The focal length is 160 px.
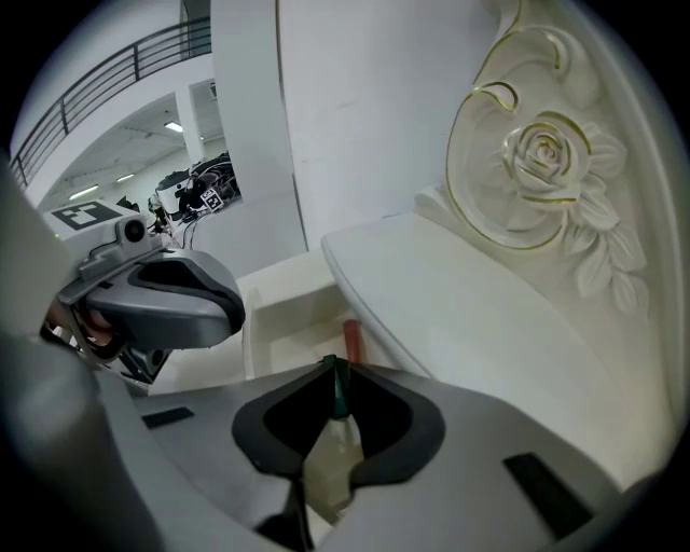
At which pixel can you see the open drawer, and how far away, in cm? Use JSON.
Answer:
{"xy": [278, 314], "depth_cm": 13.8}

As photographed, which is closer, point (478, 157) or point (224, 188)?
point (478, 157)

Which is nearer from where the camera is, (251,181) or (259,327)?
(259,327)

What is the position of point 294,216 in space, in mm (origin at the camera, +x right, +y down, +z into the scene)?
(-253, -326, 759)

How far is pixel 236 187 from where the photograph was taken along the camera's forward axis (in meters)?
0.634

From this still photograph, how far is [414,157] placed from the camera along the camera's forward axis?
178mm

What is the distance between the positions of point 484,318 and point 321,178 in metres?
0.513

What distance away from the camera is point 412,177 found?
19.6 cm

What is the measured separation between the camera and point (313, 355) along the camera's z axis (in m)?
0.150

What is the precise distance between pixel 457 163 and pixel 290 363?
240mm

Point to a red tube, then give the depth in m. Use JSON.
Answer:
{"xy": [352, 341], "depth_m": 0.157}

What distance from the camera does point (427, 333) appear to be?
0.263 ft

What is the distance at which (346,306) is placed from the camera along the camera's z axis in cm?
17.5

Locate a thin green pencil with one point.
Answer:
[337, 384]

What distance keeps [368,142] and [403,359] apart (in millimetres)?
321

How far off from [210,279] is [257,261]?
815 mm

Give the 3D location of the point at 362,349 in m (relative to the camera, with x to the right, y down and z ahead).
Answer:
(0.017, 0.069, 0.157)

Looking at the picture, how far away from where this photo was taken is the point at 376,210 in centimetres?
29.3

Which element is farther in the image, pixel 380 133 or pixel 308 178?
pixel 308 178

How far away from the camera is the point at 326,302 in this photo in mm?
158
